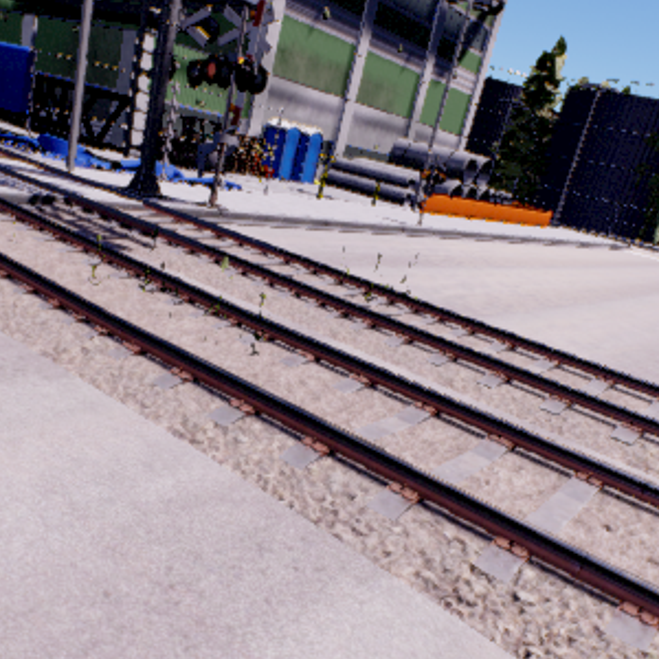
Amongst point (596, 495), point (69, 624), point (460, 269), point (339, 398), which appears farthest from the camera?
point (460, 269)

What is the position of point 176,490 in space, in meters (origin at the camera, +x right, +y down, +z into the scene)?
(-1.16, 1.24, 5.17)

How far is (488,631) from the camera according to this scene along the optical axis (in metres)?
4.42

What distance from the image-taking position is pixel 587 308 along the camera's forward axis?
19.8 metres

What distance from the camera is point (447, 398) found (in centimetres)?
787

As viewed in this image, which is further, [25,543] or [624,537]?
[624,537]

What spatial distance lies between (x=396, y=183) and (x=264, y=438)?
37.6 meters

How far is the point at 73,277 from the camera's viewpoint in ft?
32.6

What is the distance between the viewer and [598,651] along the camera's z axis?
173 inches

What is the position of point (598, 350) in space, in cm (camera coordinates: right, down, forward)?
(534, 49, 1440)

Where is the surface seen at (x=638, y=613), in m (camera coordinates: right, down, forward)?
(2.07, 1.93, 4.69)

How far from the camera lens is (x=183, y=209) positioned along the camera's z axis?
18441 millimetres

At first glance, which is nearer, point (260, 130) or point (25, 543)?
point (25, 543)

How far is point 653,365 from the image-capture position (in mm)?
14195

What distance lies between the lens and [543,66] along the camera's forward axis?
243 feet

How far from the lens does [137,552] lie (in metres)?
4.32

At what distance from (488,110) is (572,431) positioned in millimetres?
75325

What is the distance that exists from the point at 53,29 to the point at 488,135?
2143 inches

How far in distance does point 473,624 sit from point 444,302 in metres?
11.5

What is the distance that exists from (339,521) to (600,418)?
17.5 ft

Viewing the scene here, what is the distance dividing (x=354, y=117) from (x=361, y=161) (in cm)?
267

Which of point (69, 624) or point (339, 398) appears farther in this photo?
point (339, 398)

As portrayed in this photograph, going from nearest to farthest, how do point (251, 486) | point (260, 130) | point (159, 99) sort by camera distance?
point (251, 486) < point (159, 99) < point (260, 130)
